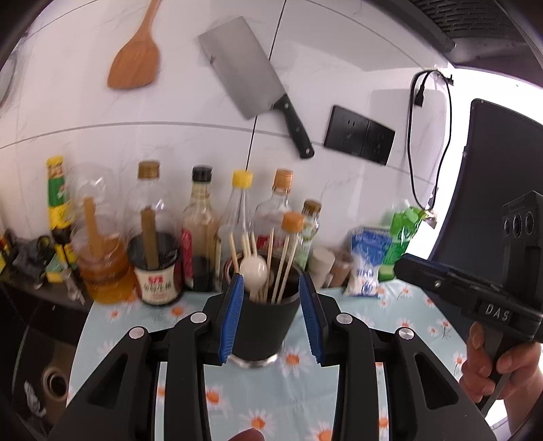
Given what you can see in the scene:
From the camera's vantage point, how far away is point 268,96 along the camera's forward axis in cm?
29.6

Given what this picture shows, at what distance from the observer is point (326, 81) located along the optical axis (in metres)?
0.31

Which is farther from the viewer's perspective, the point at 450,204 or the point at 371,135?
the point at 450,204

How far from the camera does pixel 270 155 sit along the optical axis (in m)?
0.36

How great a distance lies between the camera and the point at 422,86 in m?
0.32

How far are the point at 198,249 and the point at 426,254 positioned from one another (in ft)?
2.51

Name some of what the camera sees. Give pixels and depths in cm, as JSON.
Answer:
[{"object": "black cup", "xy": [263, 326], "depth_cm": 23.0}, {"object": "flowered cloth", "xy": [112, 315], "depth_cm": 27.8}, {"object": "white spoon", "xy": [254, 270], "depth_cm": 27.5}]

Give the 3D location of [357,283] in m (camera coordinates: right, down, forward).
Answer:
(0.203, 0.134, 0.461)

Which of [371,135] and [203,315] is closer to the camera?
[203,315]

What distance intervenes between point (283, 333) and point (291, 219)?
171 mm

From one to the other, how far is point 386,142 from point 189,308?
537 mm

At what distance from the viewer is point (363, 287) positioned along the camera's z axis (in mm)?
463

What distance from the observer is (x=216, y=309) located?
88 mm

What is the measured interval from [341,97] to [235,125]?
8.21 inches

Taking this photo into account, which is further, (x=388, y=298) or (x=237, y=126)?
(x=388, y=298)

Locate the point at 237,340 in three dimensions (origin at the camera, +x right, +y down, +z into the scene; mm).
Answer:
(-48, 156, 256)

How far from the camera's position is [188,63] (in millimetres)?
243

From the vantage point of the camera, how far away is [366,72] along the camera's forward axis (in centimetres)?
30.7
